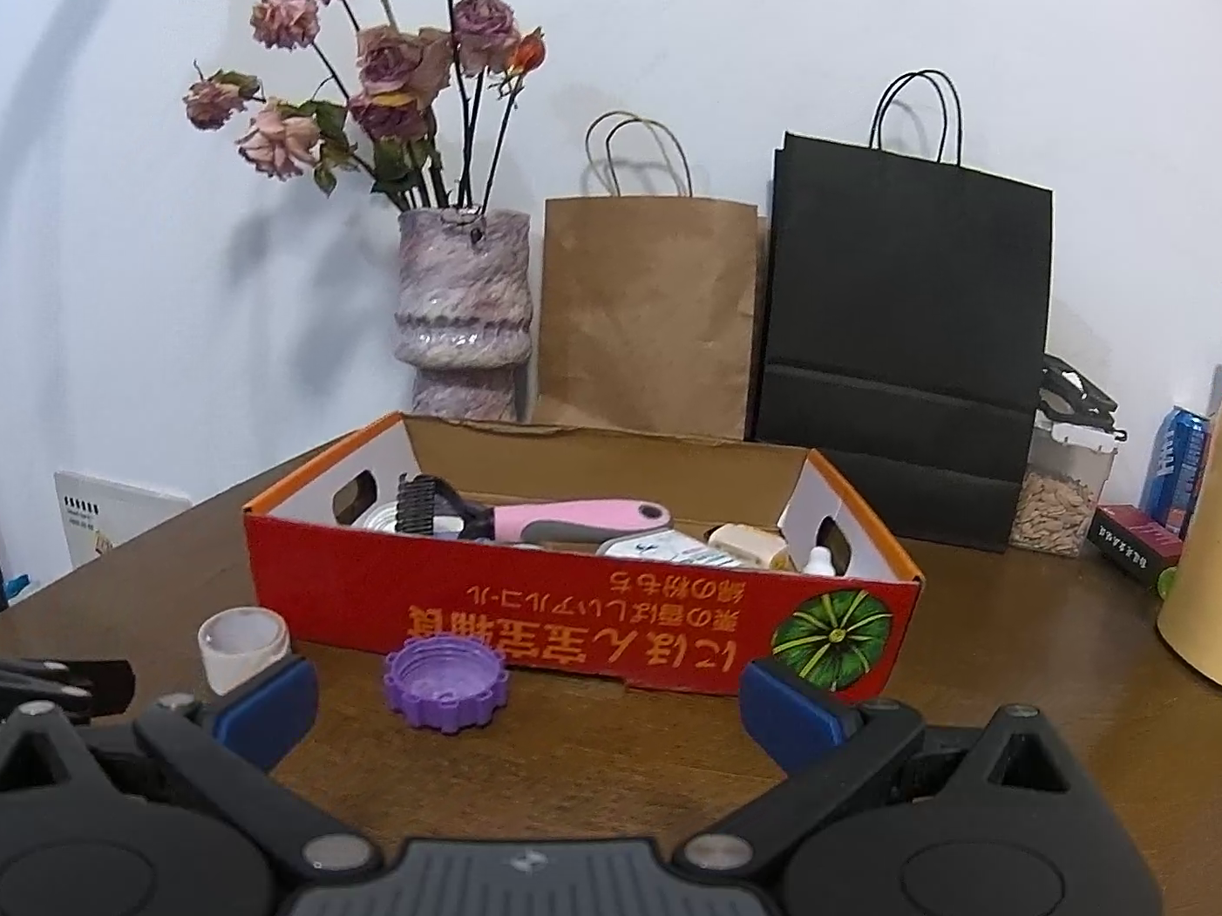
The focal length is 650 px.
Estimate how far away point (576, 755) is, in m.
0.26
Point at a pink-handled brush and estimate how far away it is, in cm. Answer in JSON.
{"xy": [573, 521], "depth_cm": 38.6}
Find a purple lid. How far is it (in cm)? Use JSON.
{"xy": [447, 678], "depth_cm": 27.3}
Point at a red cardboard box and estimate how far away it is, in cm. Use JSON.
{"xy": [582, 621], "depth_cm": 28.8}
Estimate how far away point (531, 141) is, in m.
0.59
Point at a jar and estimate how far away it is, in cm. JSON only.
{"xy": [1066, 491], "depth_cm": 44.2}
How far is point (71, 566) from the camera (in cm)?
110.9
